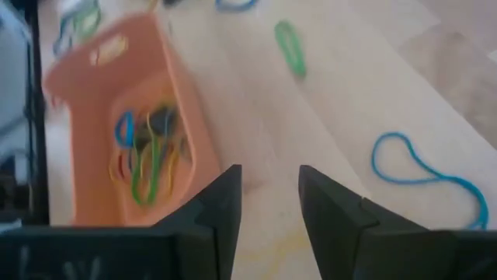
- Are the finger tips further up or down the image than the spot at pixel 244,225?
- Up.
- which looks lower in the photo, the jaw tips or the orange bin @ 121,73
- The jaw tips.
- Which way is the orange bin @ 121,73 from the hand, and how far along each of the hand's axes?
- Left by 16.0 centimetres; up by 2.4 centimetres; forward by 20.9 centimetres.
